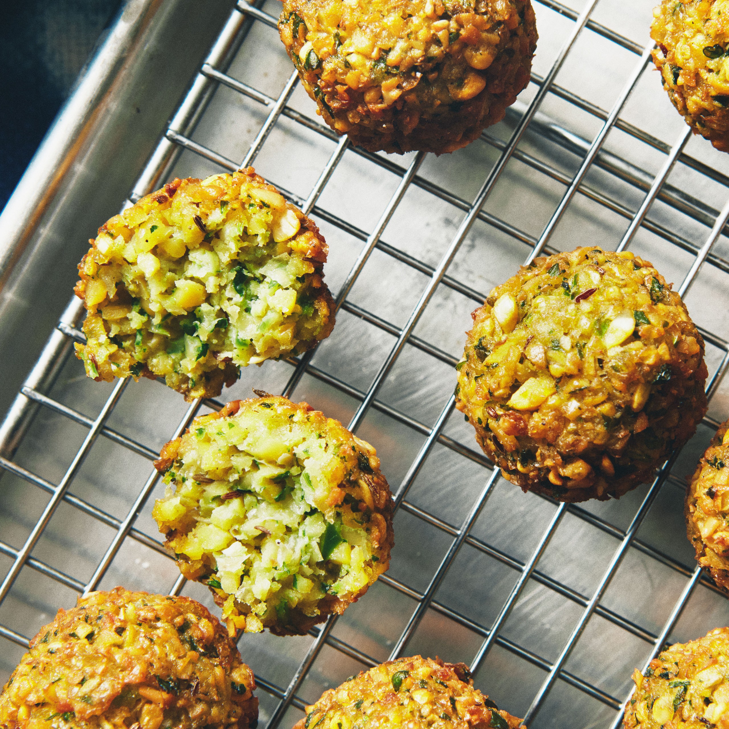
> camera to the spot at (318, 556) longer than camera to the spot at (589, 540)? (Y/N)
N
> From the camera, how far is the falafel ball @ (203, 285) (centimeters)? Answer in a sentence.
The distance from the camera to the falafel ball @ (203, 285) is 17.8 centimetres.
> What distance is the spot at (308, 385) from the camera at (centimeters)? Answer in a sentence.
Seen from the camera, the spot at (308, 385) lies at a depth of 20.2 centimetres.
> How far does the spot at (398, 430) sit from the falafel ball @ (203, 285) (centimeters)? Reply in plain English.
Straight-line distance, the falafel ball @ (203, 285) to the spot at (398, 430): 5.0 centimetres.
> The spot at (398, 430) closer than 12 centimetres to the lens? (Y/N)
N
